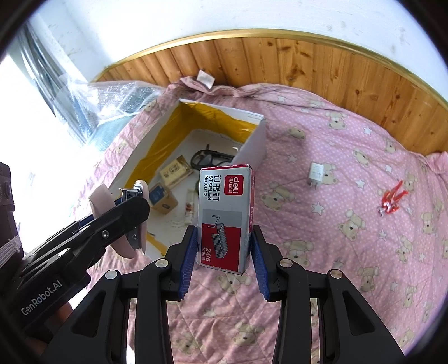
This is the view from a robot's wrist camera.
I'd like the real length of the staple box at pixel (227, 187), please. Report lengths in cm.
7.1

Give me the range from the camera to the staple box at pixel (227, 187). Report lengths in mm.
111

